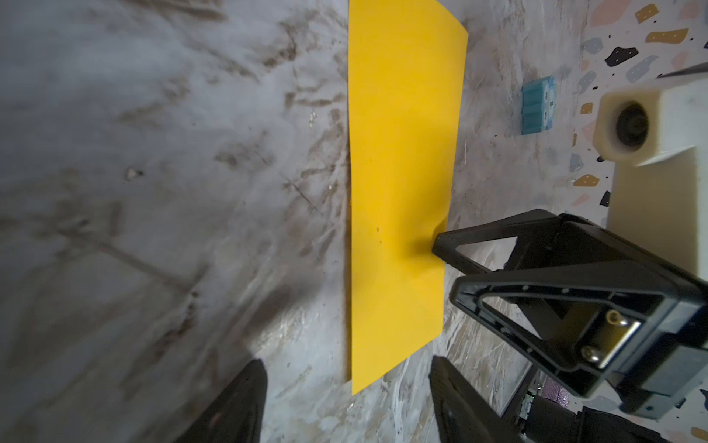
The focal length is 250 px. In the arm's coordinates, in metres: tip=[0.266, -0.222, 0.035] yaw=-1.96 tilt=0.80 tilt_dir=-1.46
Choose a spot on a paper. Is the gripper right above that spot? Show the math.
Paper: at (402, 154)
Spot straight below the gripper: (307, 346)
Gap right in the picture ~ 0.066 m
Gap up in the picture ~ 0.087 m
Picture right, in the arm's axes = (cos(yaw), sin(yaw)) = (cos(-1.96), sin(-1.96)) = (-0.379, -0.925)
Picture up, in the arm's axes = (-sin(yaw), cos(yaw)) = (0.925, -0.379)
Move = gap right * picture right + gap up * picture up = 0.066 * (-0.379, -0.925) + 0.087 * (0.925, -0.379) = (0.055, -0.094) m
Goal = tip + move = (0.266, -0.222) + (0.055, -0.094) = (0.321, -0.316) m
Distance to move = sqrt(0.055**2 + (-0.094)**2) = 0.109 m
Lined up (within 0.02 m)? 0.109 >= 0.02, so no
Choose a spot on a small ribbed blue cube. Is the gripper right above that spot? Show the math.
Small ribbed blue cube: at (537, 106)
Spot straight below the gripper: (307, 346)
Gap right in the picture ~ 0.282 m
Gap up in the picture ~ 0.157 m
Picture right, in the arm's axes = (cos(yaw), sin(yaw)) = (cos(-1.96), sin(-1.96)) = (-0.379, -0.925)
Picture up, in the arm's axes = (-sin(yaw), cos(yaw)) = (0.925, -0.379)
Move = gap right * picture right + gap up * picture up = 0.282 * (-0.379, -0.925) + 0.157 * (0.925, -0.379) = (0.038, -0.320) m
Goal = tip + move = (0.266, -0.222) + (0.038, -0.320) = (0.304, -0.542) m
Distance to move = sqrt(0.038**2 + (-0.320)**2) = 0.322 m
Lined up (within 0.02 m)? 0.322 >= 0.02, so no
